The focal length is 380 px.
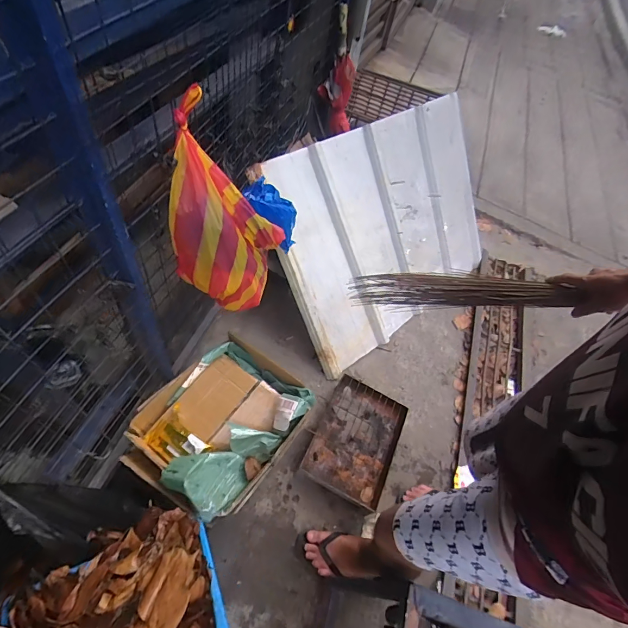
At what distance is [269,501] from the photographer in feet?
3.656

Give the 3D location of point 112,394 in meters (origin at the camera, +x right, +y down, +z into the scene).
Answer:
(-0.490, 0.197, 0.926)

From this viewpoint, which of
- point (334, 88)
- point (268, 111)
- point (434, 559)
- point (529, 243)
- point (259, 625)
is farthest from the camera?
point (529, 243)

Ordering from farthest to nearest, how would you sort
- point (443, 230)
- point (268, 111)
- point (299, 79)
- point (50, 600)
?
point (443, 230) → point (299, 79) → point (268, 111) → point (50, 600)

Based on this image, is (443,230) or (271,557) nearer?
(271,557)

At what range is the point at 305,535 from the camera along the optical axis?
108.0 centimetres

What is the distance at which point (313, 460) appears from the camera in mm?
1161

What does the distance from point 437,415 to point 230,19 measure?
134.8cm

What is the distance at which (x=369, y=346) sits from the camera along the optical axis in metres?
1.483

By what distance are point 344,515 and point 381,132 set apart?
1315mm

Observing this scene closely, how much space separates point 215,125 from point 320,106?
78.4 centimetres

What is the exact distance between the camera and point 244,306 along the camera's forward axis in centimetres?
98.4

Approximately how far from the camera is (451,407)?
1.482 metres

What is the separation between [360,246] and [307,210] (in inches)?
12.01

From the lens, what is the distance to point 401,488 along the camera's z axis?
1.243m

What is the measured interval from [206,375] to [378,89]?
1620 millimetres

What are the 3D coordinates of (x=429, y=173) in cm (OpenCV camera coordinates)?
(48.9, -59.7, 160.9)

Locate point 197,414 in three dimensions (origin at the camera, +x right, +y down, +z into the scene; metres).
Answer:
(-0.303, 0.261, 0.988)

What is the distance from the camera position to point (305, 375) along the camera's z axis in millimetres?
1356

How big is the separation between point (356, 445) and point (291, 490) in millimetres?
244

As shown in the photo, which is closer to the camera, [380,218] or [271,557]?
[271,557]

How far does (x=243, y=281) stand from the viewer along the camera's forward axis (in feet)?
2.927

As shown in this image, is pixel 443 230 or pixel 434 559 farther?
pixel 443 230
